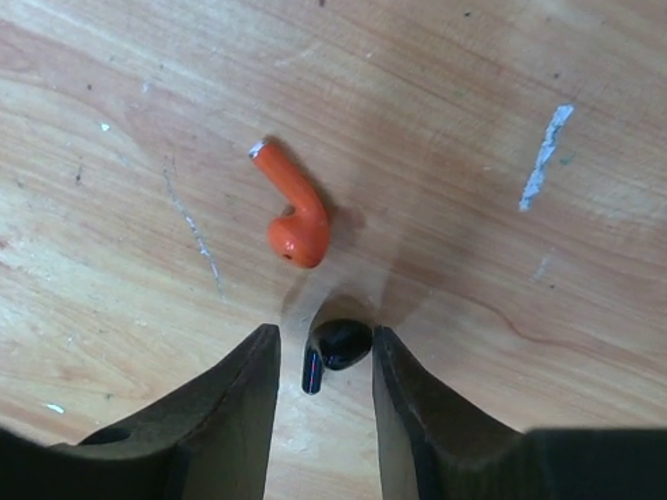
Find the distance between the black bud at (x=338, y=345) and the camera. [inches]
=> 5.8 in
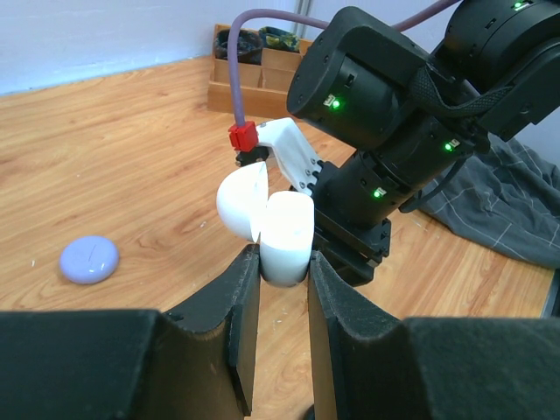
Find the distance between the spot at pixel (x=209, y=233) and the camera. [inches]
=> 15.3 in
